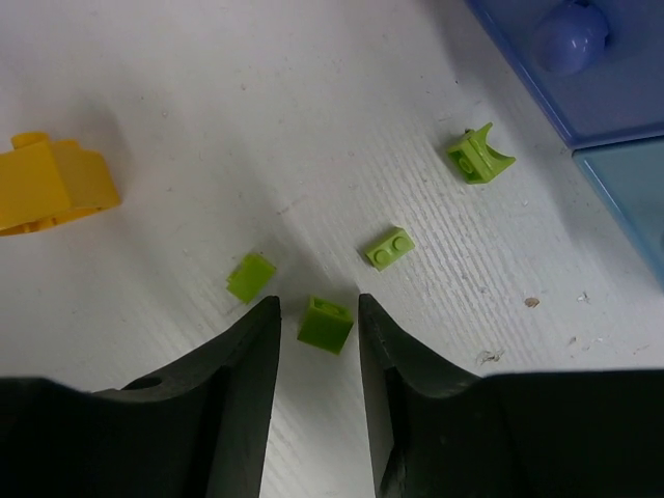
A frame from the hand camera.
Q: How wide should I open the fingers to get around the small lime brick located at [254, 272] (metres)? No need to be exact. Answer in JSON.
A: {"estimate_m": 0.01}
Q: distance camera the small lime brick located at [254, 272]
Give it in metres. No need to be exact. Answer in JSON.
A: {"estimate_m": 0.15}
